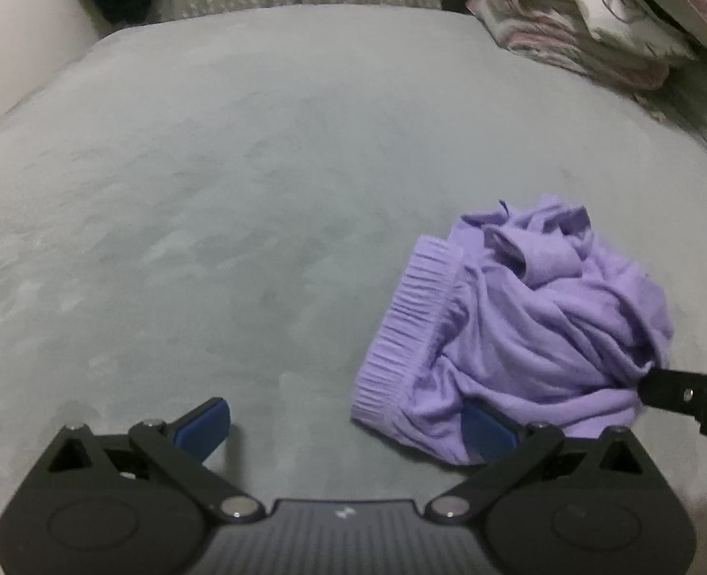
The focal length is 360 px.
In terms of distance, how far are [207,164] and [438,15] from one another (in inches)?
45.88

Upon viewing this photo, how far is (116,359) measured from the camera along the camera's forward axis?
0.602ft

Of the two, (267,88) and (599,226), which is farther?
(267,88)

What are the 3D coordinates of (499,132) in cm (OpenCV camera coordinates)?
(17.0, -18.2, 37.2)

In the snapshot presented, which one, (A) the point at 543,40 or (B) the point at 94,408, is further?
(A) the point at 543,40

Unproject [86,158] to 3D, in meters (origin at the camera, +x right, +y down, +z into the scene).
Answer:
(-0.328, -0.169, 0.340)

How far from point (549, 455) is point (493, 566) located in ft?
0.15

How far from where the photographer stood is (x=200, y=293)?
0.22m

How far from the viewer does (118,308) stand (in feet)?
0.68

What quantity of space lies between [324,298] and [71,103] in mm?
745

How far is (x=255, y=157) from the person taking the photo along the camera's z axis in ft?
1.03

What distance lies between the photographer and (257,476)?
150mm

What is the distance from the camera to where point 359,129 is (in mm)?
351

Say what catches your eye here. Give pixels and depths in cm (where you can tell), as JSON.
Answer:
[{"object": "ribbed waistband", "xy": [410, 325]}, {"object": "purple garment", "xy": [530, 332]}, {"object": "grey-green bed cover", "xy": [261, 179], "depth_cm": 29.2}]

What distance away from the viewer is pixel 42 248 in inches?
9.62

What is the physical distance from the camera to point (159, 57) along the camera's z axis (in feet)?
2.06

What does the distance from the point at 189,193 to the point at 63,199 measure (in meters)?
0.17

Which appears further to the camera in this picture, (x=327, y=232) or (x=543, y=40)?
(x=543, y=40)
